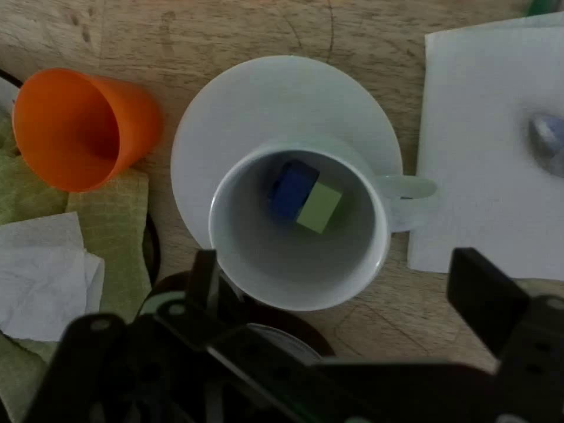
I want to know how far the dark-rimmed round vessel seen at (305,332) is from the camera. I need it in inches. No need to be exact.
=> The camera is 14 inches from the dark-rimmed round vessel seen at (305,332).
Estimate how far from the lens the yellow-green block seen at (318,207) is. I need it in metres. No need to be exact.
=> That's 0.29 metres.
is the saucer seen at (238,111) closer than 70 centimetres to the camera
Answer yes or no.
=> Yes.
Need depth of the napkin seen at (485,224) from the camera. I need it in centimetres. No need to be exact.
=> Roughly 32 centimetres from the viewpoint.
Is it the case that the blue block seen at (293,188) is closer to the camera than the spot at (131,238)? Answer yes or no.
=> Yes.
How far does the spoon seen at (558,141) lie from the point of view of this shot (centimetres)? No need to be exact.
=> 28 centimetres.
